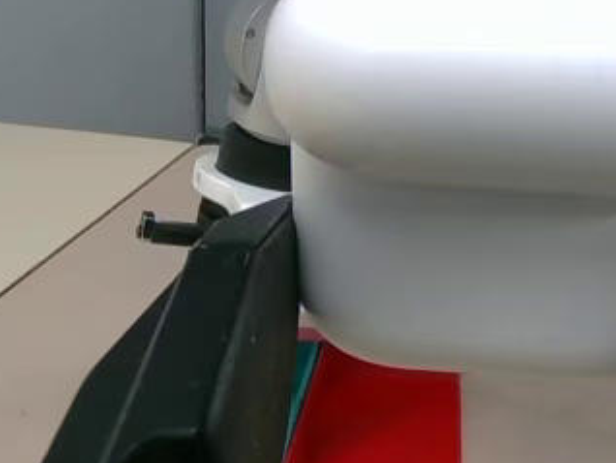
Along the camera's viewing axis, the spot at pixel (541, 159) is 7 centimeters out.
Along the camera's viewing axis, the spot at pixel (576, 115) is 7 centimeters out.
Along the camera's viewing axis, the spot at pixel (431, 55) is 7 centimeters out.
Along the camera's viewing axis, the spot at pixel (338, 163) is 8 centimeters out.
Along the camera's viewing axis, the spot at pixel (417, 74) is 7 centimeters out.
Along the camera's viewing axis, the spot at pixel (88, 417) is 7 centimeters out.
